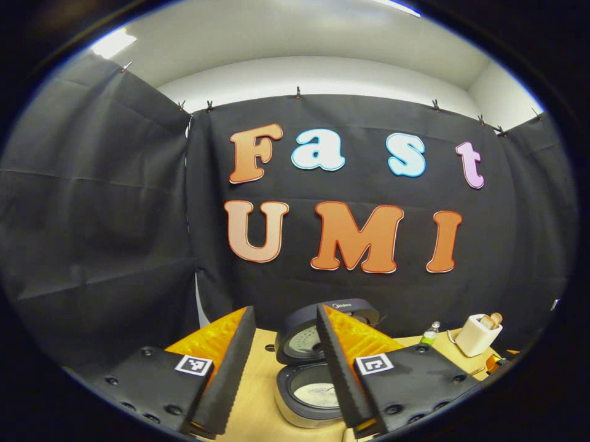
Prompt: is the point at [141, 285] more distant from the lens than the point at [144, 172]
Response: No

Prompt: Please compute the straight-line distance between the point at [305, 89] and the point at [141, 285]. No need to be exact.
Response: Approximately 1334 millimeters

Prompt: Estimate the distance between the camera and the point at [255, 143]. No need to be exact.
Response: Approximately 882 millimeters

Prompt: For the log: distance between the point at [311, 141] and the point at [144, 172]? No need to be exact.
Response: Approximately 770 millimeters

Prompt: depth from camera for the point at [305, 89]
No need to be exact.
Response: Approximately 847 millimeters

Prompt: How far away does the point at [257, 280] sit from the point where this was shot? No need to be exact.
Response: Approximately 891 millimeters

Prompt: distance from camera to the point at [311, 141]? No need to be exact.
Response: Approximately 811 millimeters

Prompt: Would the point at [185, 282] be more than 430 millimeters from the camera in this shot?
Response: Yes

